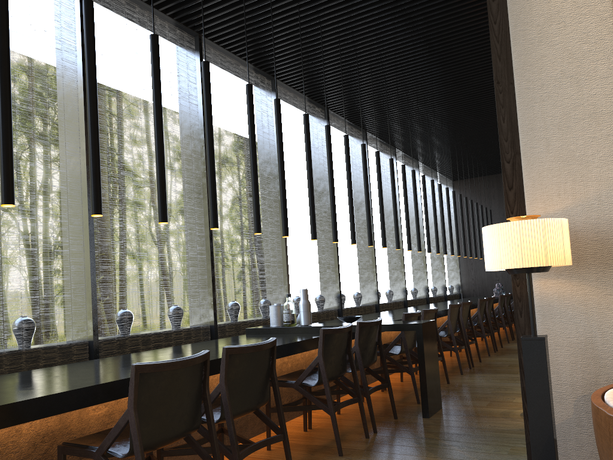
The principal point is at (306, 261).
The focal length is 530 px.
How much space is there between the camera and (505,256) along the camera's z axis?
2360 millimetres

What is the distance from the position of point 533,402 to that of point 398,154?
9.39 metres

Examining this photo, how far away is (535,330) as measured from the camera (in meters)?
2.45

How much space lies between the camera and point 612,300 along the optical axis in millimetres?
2557

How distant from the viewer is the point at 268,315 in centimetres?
656

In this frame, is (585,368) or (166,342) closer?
(585,368)

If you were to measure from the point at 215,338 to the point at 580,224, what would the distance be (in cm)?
387

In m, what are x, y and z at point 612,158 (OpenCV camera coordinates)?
(1.49, -0.50, 2.57)

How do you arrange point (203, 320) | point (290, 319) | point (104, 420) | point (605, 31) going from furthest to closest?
point (203, 320)
point (290, 319)
point (104, 420)
point (605, 31)

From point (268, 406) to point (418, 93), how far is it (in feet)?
19.2

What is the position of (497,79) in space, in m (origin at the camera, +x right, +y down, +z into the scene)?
(1.02, -0.97, 2.83)

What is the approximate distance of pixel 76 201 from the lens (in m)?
4.41

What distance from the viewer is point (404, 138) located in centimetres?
1029

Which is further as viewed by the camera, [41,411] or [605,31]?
[605,31]

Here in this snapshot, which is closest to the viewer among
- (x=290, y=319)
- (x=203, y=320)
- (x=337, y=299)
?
(x=290, y=319)

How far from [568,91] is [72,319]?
148 inches

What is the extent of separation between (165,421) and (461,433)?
7.61 feet

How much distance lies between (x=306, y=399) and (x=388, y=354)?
1218mm

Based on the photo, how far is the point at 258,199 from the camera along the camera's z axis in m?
4.39

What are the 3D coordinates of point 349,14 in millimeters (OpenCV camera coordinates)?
(453, -2582, 5536)

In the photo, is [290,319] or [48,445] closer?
[48,445]

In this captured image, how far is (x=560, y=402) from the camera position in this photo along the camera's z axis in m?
2.66

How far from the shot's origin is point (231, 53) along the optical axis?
6.22m
